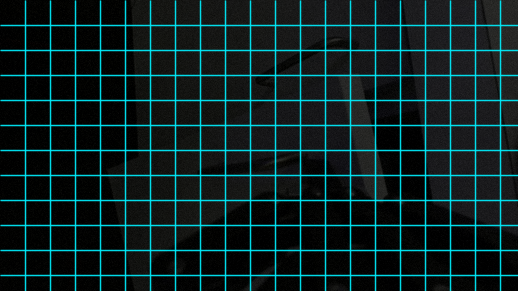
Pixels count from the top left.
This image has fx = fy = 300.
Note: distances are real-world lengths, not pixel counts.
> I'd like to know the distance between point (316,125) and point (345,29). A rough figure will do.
13 cm
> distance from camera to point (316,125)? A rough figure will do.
17 cm
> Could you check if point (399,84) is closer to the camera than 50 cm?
yes
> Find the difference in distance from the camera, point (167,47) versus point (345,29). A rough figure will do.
39 cm
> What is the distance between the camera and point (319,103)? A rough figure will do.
17 cm
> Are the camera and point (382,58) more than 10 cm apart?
yes
